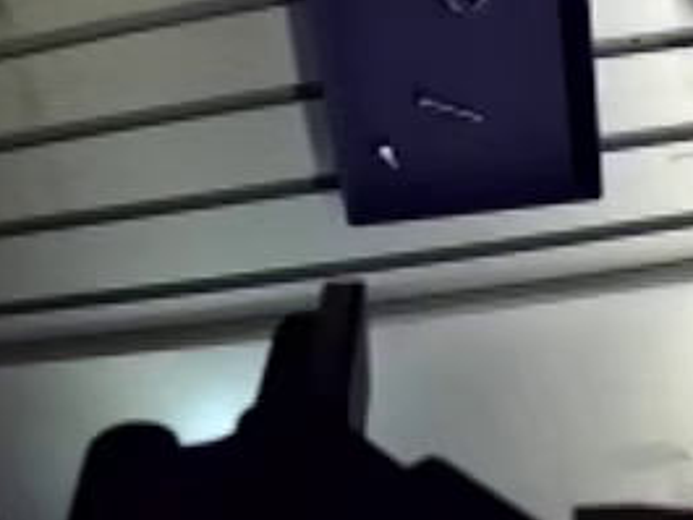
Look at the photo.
Query: Could you check if the thin screw at (x=445, y=105) is closer to the camera than 90 centimetres?
Result: yes
Query: Depth estimate for the tiny screw at (x=388, y=160), please. [cm] Digits only.
Result: 49.4
Query: Distance of the spot at (x=359, y=163) from the lens (cm)? Digits only.
Result: 49.7
Query: In this image, which is closer: the spot at (x=24, y=82) or the spot at (x=492, y=497)?
Result: spot at (x=492, y=497)
Query: Length of the straight line joining the thin screw at (x=445, y=105) and the tiny screw at (x=388, y=160) (cm)? Digits only.
Result: 4.0
Query: How much distance separates the camera from the spot at (x=532, y=168) (cm)? Digits only.
Result: 49.4
Query: How far does the camera sit from the spot at (x=32, y=202) (cm)? Digits only.
Result: 53.6
